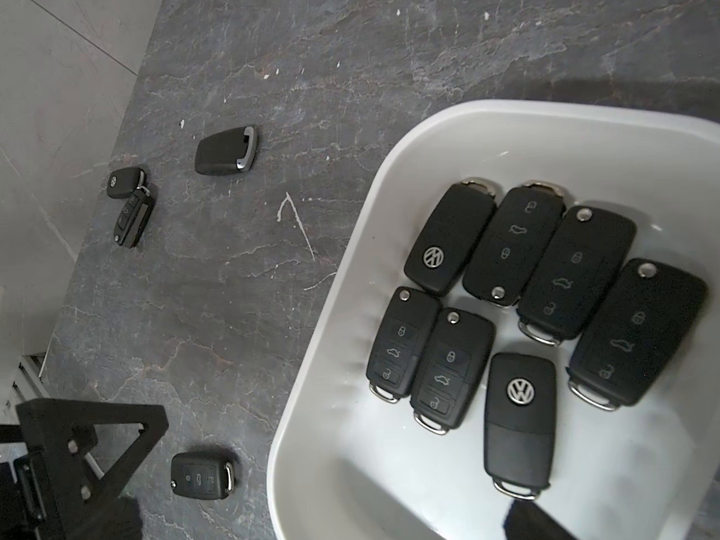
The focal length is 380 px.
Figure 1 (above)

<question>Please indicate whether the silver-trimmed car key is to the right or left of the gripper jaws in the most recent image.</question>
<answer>right</answer>
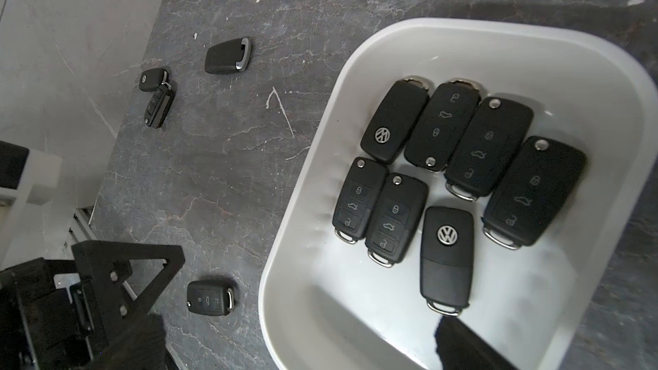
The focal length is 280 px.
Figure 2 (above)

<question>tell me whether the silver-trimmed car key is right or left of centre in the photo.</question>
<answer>right</answer>
